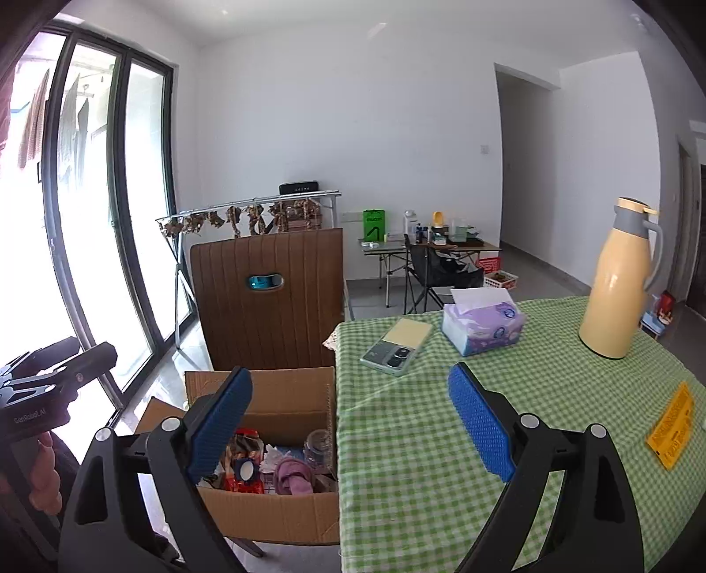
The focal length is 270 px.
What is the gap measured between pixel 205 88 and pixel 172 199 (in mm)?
1150

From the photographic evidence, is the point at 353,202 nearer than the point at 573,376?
No

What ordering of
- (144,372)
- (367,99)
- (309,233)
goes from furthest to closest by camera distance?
(367,99) → (144,372) → (309,233)

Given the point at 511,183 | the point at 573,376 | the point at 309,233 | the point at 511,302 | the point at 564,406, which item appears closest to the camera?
the point at 564,406

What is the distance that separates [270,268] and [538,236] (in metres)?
3.782

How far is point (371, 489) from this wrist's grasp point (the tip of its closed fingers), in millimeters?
204

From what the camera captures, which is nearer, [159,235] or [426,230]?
[159,235]

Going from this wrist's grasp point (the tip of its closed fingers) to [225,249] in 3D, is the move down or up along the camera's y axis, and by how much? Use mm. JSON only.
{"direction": "up", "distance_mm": 141}

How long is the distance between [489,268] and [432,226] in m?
0.847

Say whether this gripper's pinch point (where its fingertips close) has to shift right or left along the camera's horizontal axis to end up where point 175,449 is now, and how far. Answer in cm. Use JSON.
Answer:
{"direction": "left", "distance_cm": 5.1}

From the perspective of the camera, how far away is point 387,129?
2.084 meters

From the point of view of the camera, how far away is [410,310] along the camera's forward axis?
2.059 meters

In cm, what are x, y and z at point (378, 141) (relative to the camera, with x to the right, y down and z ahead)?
(23.5, -131.7, 212.6)

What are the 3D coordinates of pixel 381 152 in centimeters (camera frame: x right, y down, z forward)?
(25.9, -122.6, 216.5)

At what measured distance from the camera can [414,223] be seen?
2099 mm

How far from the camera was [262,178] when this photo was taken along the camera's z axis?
216.8 cm

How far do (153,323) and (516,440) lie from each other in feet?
6.887

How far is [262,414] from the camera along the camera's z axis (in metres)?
0.436

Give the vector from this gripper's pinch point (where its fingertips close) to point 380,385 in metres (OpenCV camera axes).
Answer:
(0.042, 0.106, 0.262)

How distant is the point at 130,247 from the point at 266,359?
1.455 m

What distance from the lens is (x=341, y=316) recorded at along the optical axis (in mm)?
653

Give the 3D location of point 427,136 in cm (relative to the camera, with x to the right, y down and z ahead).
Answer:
(69.1, -141.1, 212.6)

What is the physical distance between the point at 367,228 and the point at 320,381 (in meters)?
2.029

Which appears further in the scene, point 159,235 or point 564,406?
point 159,235

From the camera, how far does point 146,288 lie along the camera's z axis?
154.5cm

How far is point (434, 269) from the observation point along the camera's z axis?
153.7 centimetres

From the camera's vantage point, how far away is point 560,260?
106.02 inches
